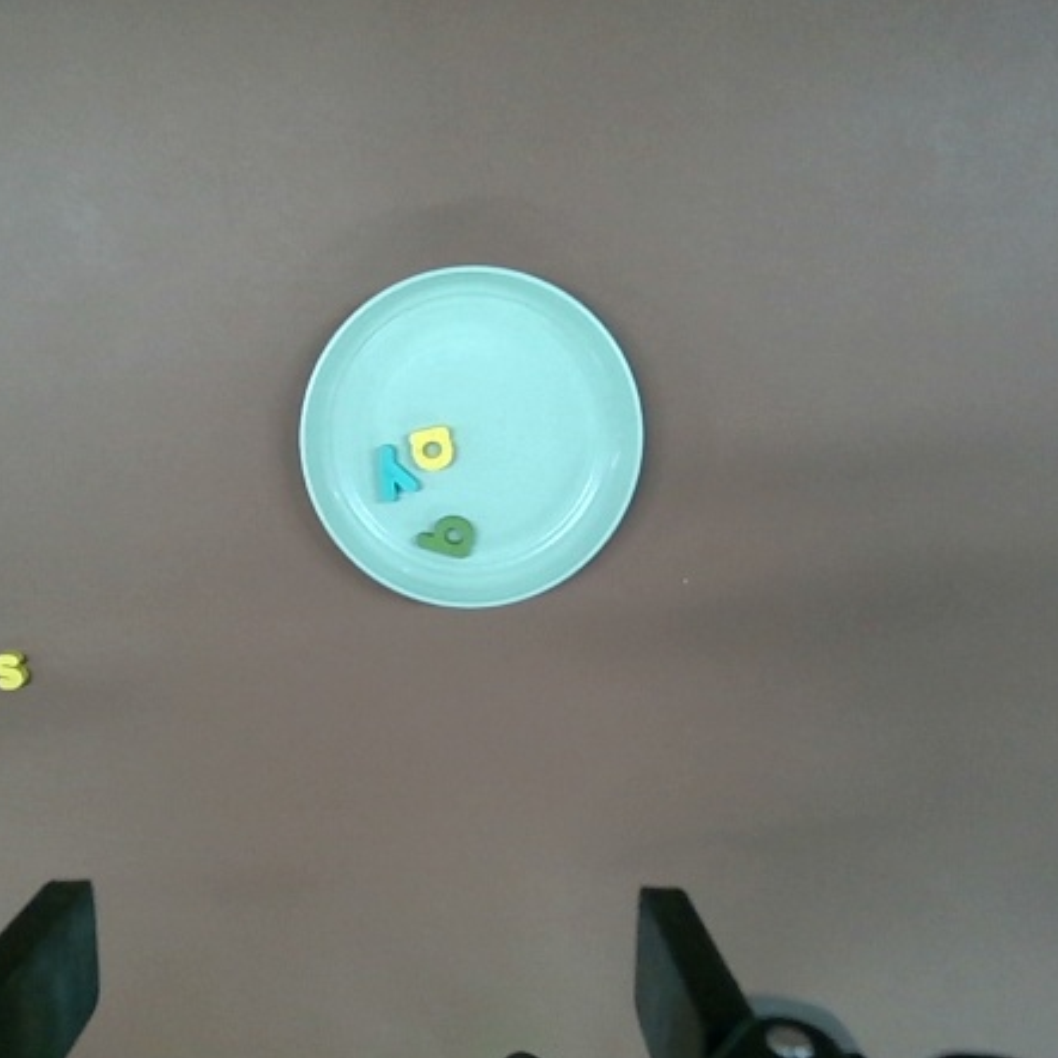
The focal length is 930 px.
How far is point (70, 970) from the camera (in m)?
0.14
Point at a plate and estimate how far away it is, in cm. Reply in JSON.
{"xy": [481, 514], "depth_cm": 56.8}
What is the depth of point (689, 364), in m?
0.54
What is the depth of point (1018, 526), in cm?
56.3
